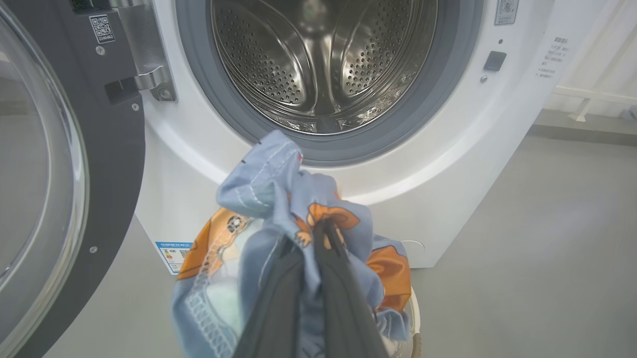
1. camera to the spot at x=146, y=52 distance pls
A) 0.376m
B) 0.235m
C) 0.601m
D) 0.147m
B) 0.235m
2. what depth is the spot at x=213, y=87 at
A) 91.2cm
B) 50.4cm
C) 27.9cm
C) 27.9cm
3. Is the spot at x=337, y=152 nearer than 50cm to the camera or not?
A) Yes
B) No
A) Yes
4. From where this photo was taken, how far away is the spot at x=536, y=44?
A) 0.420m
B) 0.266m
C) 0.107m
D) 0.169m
B) 0.266m
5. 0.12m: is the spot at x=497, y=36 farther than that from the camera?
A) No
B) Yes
B) Yes
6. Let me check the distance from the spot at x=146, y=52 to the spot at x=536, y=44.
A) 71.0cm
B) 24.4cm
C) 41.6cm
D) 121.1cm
C) 41.6cm
